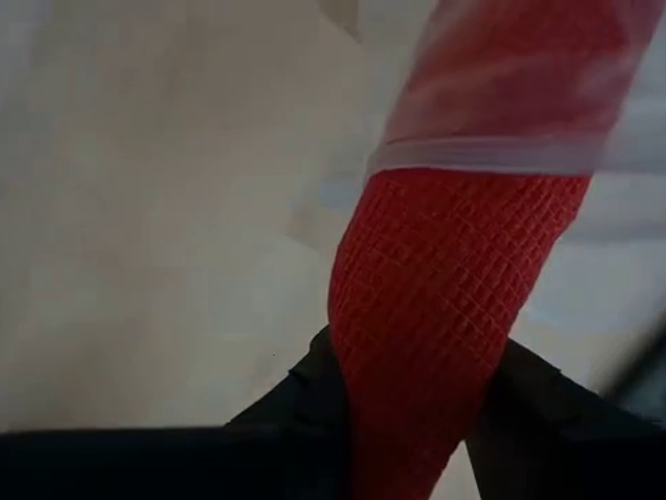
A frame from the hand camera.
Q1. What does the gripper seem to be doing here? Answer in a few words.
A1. Holding or picking up a red item

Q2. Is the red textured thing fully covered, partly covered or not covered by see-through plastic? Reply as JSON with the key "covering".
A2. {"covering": "partly covered"}

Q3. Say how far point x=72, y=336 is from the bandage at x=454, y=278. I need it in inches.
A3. I'd say 9.0 in.

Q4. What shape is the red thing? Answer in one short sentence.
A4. It is long and rounded, a bit like a tube.

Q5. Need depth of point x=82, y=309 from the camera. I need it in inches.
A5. The camera is 9.1 in from point x=82, y=309.

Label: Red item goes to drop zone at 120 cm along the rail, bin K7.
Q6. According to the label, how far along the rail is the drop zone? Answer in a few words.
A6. 120 cm along the rail

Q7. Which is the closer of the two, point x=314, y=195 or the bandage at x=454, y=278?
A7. The bandage at x=454, y=278, it seems.

